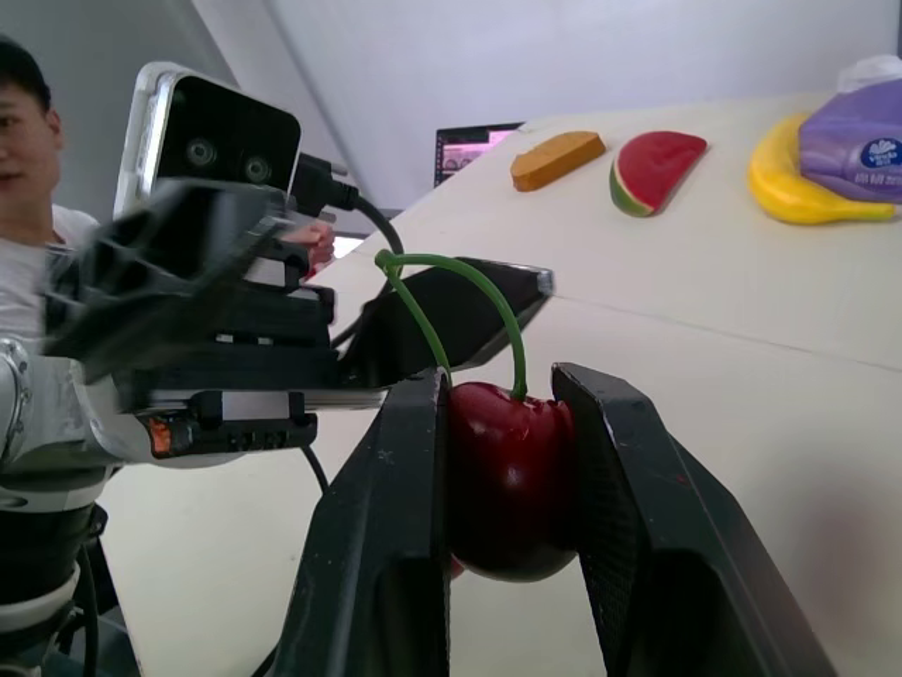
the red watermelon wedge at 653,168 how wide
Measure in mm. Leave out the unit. 67
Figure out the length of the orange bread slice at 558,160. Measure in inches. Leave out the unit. 4.5
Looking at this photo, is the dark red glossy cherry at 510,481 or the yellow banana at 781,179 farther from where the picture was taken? yellow banana
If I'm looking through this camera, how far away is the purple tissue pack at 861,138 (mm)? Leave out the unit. 385
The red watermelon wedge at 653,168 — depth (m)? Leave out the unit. 0.531
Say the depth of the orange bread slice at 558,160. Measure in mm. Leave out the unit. 651
